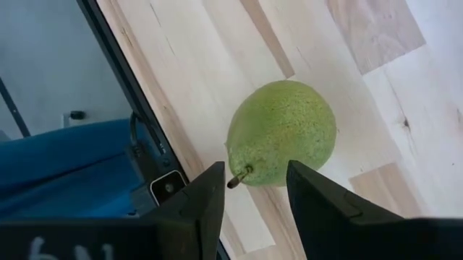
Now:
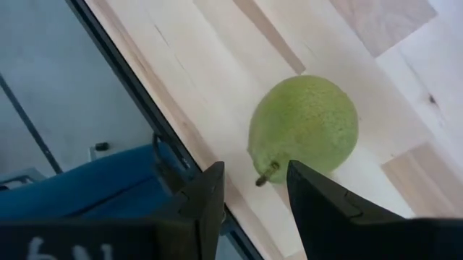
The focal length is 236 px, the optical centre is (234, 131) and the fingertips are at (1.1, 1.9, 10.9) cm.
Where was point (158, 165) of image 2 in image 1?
[133, 147]
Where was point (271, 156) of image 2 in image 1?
[247, 159]
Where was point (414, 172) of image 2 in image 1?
[379, 188]
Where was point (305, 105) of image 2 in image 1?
[288, 112]
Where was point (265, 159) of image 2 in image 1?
[241, 161]
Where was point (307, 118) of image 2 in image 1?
[287, 126]
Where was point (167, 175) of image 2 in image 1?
[140, 158]
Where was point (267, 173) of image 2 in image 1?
[240, 175]
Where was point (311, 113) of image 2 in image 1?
[293, 121]
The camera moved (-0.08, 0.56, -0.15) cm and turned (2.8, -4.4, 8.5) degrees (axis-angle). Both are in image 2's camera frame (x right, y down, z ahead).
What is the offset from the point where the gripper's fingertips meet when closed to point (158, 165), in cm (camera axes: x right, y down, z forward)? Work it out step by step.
Match in image 1: (133, 147)
Lens distortion: small
With the camera's turn undone = (133, 147) rotated by (-2.8, 4.4, -8.5) degrees = (157, 171)
Disparity in y = 171 - 165 = 6 px, too small to triangulate
Depth by eye ≈ 23.0 cm
Right of the camera = (x - centre x) * depth / focal length = (158 - 234) * 23.0 / 236 = -7.4 cm
Down from the camera = (y - centre y) * depth / focal length = (165 - 131) * 23.0 / 236 = 3.3 cm
Offset = (right, down, depth) - fingertips = (-7.4, 3.3, 23.0) - (1.1, 1.9, 10.9) = (-8.5, 1.4, 12.1) cm
Would closing now pinch that exact spot? no
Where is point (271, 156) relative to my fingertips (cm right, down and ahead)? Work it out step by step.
Match in image 1: (247, 159)
Lens distortion: small, but the point shifts too little to triangulate reliably
Depth by eye ≈ 12.6 cm
Right of the camera = (x - centre x) * depth / focal length = (271 - 234) * 12.6 / 236 = 2.0 cm
Down from the camera = (y - centre y) * depth / focal length = (156 - 131) * 12.6 / 236 = 1.3 cm
Offset = (right, down, depth) - fingertips = (2.0, 1.3, 12.6) - (1.1, 1.9, 10.9) = (0.9, -0.6, 1.7) cm
Would closing now pinch that exact spot? no
